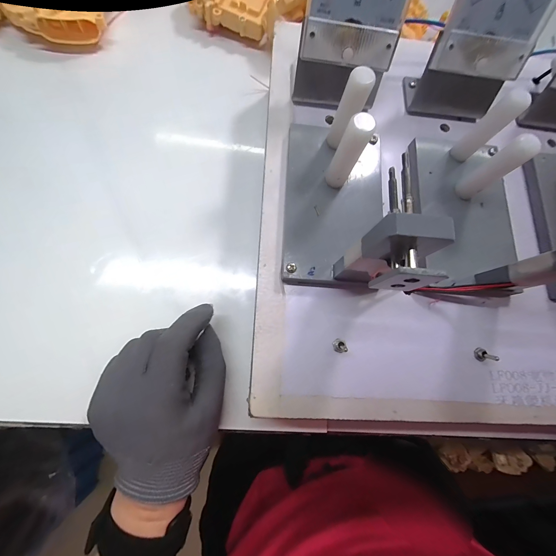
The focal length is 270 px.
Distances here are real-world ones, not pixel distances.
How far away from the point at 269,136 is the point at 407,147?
112mm

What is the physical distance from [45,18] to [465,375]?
1.611 ft

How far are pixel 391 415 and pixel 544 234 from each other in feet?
0.603

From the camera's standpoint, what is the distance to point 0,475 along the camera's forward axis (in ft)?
1.234

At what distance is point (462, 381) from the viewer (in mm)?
178

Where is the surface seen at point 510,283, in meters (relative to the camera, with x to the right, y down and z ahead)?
(0.139, 0.003, 0.159)

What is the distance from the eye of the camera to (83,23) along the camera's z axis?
0.277m

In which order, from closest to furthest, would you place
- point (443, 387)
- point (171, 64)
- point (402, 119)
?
1. point (443, 387)
2. point (402, 119)
3. point (171, 64)

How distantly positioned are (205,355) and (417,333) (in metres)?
0.153

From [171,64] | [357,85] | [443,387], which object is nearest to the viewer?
[357,85]

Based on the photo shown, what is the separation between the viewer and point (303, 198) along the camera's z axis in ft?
0.616

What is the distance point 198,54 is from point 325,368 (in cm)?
37.0

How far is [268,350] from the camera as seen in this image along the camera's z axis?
0.169 meters

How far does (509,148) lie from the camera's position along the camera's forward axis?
0.165 m

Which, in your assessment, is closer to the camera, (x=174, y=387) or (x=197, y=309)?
(x=174, y=387)

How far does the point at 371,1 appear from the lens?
171 mm

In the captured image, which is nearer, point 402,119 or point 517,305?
point 517,305

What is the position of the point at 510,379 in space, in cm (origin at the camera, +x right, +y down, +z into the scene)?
(15.7, 6.8, 18.0)

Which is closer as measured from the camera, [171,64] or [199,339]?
[199,339]

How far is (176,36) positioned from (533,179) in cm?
39.5

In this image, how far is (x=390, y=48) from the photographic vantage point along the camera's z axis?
0.182m

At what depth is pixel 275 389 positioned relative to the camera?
164 millimetres

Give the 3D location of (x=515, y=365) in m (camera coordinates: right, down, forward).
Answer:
(0.163, 0.060, 0.182)
